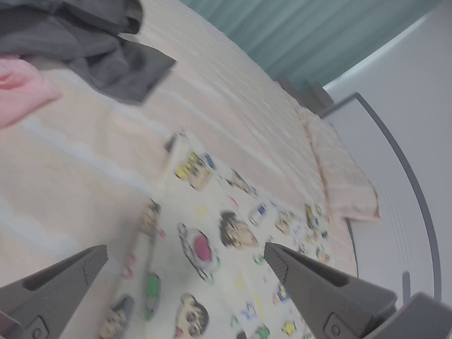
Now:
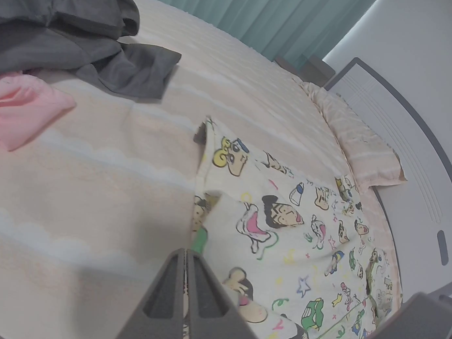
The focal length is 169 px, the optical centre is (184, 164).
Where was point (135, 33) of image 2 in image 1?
[136, 32]
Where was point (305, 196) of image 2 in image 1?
[265, 217]
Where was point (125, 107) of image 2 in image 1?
[106, 106]
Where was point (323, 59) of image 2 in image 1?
[324, 87]
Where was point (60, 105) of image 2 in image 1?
[46, 94]
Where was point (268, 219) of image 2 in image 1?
[222, 234]
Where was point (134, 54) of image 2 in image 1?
[131, 53]
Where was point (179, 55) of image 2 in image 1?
[173, 62]
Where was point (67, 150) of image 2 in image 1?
[43, 138]
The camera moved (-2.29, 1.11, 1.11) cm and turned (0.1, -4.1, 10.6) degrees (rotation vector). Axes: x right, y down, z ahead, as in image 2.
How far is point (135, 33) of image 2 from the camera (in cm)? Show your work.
Match in image 1: (136, 32)
Lens distortion: too large to triangulate
Depth by eye: about 21.8 cm
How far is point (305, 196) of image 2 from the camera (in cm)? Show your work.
Match in image 1: (265, 217)
Lens distortion: too large to triangulate
Depth by eye: about 21.3 cm
